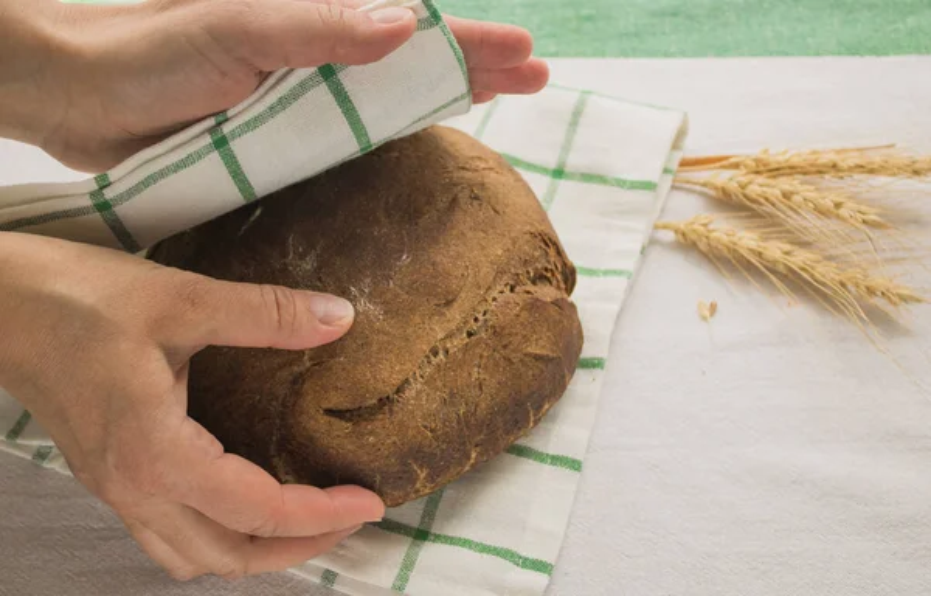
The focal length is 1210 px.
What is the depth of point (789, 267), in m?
0.575
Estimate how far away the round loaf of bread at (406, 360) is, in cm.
48.6
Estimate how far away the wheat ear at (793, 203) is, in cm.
59.1
